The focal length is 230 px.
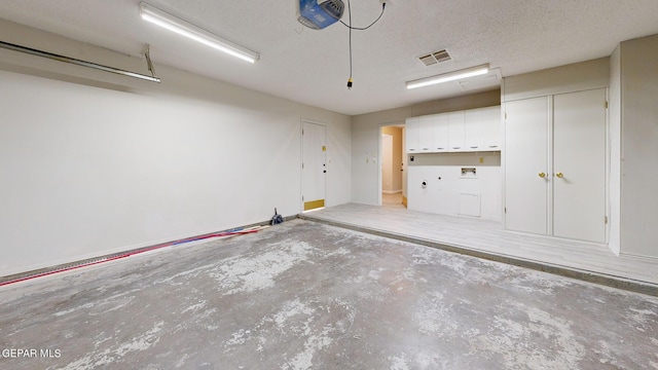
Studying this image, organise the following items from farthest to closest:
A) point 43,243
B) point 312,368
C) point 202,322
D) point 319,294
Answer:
point 43,243 → point 319,294 → point 202,322 → point 312,368

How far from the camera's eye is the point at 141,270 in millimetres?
2799

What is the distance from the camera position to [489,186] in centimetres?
490

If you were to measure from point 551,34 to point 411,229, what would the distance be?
313 cm

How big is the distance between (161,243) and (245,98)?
9.60ft

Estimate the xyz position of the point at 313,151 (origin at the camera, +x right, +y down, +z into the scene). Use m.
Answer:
(-0.41, -0.86, 5.94)

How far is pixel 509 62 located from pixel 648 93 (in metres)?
1.51

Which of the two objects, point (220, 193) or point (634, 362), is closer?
point (634, 362)

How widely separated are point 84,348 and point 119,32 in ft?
10.5

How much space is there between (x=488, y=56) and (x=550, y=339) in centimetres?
342

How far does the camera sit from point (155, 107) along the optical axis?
3490 millimetres

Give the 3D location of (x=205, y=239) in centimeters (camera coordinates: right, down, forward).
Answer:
(-208, 92, 389)

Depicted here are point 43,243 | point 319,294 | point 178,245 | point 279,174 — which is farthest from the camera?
point 279,174

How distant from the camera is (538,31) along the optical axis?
2.68m

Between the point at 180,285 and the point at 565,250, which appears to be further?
the point at 565,250

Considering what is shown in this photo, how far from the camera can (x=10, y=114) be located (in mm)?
2527

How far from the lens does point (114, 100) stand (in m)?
3.14

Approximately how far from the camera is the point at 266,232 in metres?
4.36

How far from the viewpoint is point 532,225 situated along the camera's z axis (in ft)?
12.6

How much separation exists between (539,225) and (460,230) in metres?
1.19

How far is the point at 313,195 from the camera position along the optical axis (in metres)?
6.00

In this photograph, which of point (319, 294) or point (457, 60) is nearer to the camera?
point (319, 294)

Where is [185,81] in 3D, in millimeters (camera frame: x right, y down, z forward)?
(-2335, -1682, 3773)
